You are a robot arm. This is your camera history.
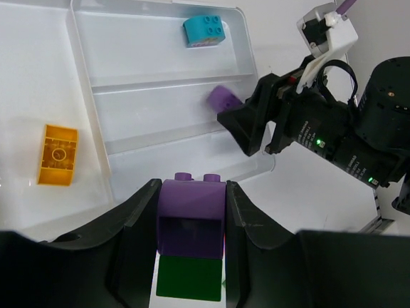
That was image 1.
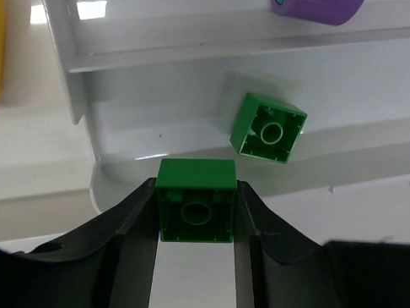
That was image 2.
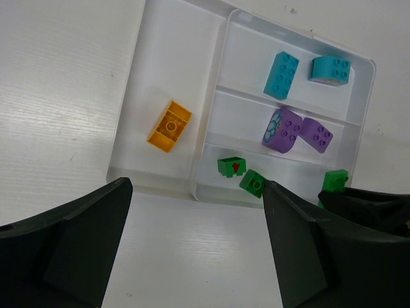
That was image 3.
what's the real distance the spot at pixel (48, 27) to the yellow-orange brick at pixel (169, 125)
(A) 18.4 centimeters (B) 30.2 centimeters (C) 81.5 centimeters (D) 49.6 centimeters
A
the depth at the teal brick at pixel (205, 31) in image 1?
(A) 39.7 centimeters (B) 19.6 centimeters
A
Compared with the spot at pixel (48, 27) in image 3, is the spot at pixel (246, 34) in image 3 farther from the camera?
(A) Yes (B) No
A
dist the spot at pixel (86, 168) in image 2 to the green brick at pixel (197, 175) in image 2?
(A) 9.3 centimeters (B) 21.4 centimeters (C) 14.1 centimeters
A
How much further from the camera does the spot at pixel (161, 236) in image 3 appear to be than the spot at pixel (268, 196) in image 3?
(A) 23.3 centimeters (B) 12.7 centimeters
A
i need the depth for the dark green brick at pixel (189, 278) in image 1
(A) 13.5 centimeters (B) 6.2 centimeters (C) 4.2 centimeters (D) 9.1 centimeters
A
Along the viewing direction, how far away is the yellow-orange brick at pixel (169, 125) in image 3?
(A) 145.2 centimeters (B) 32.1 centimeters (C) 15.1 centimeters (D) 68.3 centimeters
B
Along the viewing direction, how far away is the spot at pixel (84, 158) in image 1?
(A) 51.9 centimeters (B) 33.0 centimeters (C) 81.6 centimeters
B
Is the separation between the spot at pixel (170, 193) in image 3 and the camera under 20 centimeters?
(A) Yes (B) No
B
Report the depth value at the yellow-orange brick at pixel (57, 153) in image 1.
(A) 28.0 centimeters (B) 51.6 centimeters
A
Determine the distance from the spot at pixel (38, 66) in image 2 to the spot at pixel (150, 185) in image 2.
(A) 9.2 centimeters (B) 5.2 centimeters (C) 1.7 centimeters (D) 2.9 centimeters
A
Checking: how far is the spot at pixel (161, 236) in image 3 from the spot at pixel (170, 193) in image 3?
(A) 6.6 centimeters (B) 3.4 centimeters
A
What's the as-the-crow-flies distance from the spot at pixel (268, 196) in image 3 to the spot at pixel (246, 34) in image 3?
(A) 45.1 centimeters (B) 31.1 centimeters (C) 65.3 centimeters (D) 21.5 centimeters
B
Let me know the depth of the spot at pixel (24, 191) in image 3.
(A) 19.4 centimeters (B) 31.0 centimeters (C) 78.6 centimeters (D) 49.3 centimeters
B
